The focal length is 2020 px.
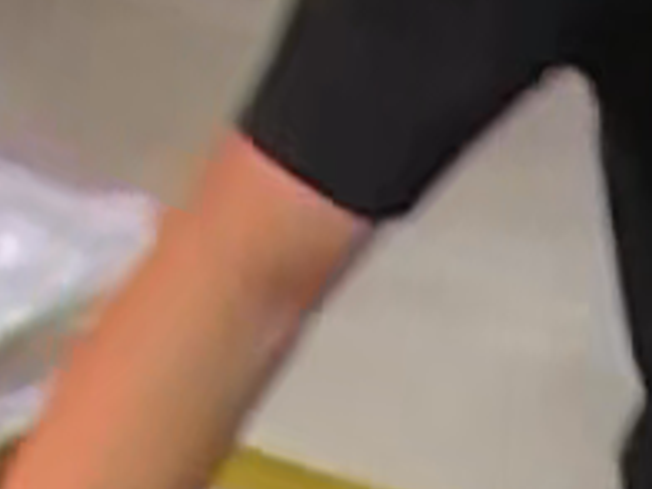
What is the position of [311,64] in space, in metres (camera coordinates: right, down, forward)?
(-0.008, -0.095, 1.079)

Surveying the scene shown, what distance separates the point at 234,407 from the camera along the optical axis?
0.91 meters

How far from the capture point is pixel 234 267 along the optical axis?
83.3 cm

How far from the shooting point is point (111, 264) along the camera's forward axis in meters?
1.05

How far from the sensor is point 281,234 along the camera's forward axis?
0.78 metres

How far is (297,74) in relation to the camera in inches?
42.94

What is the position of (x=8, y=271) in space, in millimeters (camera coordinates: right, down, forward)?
(-173, 14, 1089)

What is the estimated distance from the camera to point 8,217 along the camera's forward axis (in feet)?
3.64

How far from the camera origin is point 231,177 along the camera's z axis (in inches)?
30.70

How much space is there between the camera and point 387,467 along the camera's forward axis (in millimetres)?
2144

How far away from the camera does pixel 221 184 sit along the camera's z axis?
0.80 metres
